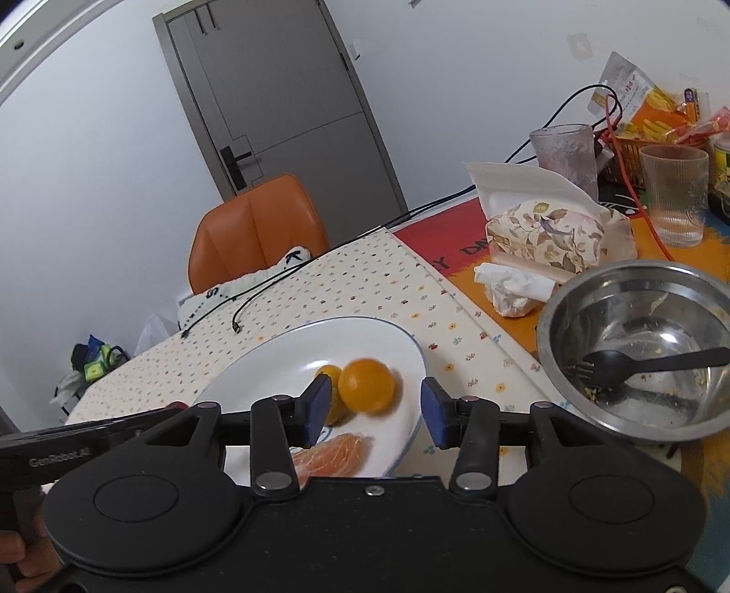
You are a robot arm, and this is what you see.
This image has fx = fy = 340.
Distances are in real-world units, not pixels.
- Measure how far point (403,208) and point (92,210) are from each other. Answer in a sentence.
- Going straight from point (403,208) to point (92,210) covers 1.77m.
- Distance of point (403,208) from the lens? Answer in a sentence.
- The estimated depth of point (403,208) from the camera is 1.85m.
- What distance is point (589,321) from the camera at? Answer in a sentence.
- The photo places point (589,321) at a depth of 0.19m.
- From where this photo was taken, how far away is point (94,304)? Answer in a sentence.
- Point (94,304) appears at a camera distance of 1.48m.
